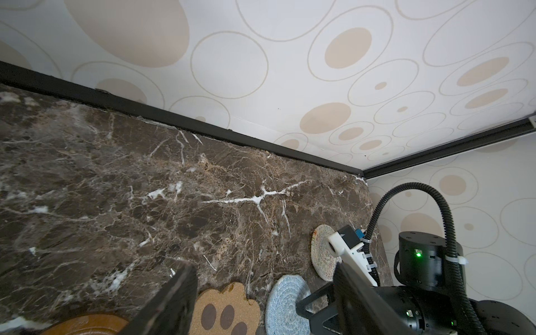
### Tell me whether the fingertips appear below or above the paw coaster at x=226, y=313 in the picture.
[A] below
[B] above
B

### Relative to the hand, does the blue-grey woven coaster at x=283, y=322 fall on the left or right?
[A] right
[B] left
A

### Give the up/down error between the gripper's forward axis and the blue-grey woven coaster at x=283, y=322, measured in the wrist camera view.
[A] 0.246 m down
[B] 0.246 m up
A

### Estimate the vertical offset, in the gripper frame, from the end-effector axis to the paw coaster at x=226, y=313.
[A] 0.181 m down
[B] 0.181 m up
A

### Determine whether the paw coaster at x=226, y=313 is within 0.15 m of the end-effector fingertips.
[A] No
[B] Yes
A

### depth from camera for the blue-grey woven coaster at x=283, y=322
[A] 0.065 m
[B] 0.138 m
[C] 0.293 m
C

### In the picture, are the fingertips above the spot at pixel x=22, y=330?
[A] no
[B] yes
B

